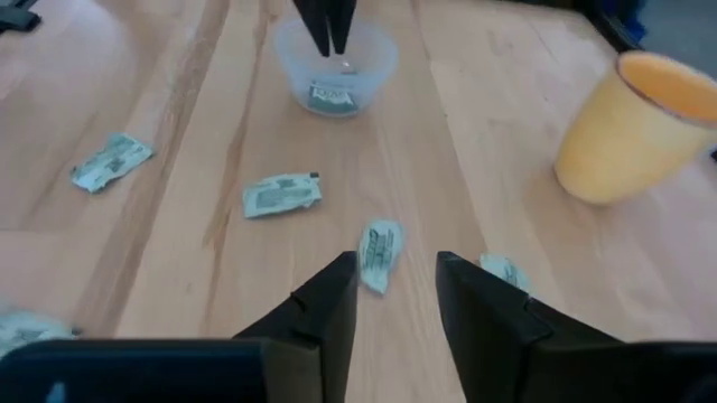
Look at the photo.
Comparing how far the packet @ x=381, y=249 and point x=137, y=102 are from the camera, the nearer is the packet @ x=381, y=249.
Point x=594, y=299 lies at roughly 26 cm from the camera.
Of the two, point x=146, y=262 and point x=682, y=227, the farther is point x=682, y=227.
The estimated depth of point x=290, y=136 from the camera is 31 cm.
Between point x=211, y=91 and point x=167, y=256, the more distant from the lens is point x=211, y=91.
